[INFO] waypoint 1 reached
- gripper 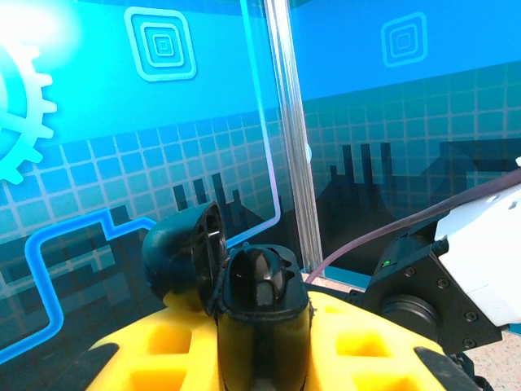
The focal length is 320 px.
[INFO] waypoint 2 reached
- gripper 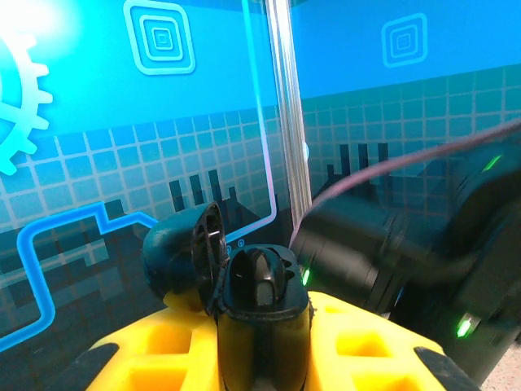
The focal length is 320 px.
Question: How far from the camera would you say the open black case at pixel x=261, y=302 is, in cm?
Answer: approximately 6.8 centimetres

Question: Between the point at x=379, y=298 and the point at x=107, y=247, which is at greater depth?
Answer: the point at x=107, y=247

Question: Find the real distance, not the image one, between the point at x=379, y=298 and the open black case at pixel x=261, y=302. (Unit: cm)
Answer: approximately 12.4 centimetres

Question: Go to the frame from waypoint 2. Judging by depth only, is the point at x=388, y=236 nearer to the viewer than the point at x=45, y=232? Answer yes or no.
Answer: yes

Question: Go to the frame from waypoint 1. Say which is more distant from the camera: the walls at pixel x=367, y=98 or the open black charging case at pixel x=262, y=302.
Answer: the walls

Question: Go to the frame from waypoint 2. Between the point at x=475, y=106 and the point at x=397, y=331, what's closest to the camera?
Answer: the point at x=397, y=331

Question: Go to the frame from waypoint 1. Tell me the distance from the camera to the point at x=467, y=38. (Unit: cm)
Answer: approximately 47.5 centimetres

